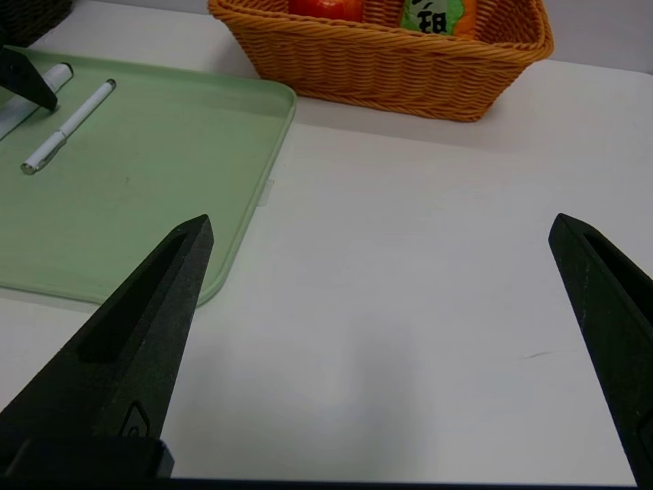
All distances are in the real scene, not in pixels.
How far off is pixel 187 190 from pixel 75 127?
13.2 centimetres

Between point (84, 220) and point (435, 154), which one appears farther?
point (435, 154)

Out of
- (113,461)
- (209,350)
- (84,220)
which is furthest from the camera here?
(84,220)

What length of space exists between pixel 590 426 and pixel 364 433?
0.12 metres

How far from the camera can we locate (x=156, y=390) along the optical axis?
9.1 cm

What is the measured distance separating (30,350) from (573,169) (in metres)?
0.43

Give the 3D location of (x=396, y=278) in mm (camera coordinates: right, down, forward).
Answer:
(47, 23, 295)

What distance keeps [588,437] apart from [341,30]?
32.5cm

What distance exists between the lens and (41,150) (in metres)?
0.35

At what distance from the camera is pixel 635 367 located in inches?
3.38

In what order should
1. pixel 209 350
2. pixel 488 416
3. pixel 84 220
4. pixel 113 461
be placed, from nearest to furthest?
pixel 113 461 < pixel 488 416 < pixel 209 350 < pixel 84 220

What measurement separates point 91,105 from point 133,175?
107 millimetres

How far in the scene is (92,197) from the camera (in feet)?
1.08

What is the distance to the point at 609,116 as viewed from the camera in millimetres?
447

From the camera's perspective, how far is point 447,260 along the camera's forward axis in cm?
30.7

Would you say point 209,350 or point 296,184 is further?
point 296,184

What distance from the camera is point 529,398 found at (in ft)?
0.79

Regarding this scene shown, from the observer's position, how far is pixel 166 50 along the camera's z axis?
50.2cm

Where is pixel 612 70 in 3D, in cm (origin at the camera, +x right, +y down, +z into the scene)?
(34.3, -20.9, 51.7)

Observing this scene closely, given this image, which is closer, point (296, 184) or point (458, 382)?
point (458, 382)

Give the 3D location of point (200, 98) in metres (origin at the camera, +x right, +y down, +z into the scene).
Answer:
(-0.120, -0.140, 0.429)

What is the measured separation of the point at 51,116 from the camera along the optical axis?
1.306ft

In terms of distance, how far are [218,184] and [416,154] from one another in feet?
0.56
